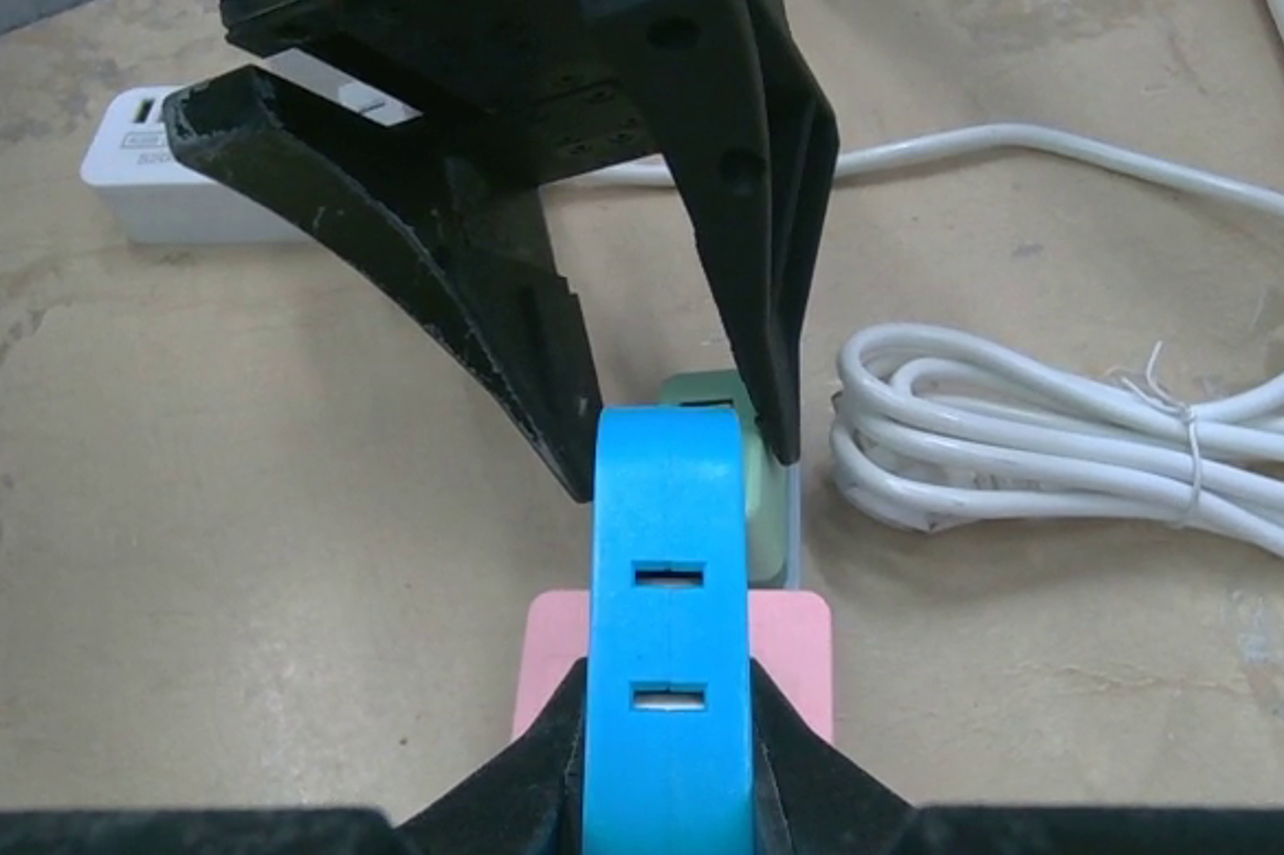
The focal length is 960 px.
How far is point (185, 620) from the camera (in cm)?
28.6
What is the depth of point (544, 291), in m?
0.225
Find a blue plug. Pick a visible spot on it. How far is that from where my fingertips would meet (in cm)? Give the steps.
Where the fingertips would meet: pixel (671, 670), depth ≈ 14.8 cm
Blue plug: pixel (673, 620), depth ≈ 9.8 cm
Forward = object depth − fingertip depth = 9.8 − 14.8 = -5.0 cm
Right of the fingertips ≈ 0.1 cm
Down from the fingertips ≈ -1.4 cm
Distance = √(forward² + right² + down²) = √((-5.0)² + 0.1² + (-1.4)²) = 5.2 cm
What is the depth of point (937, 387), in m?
0.269
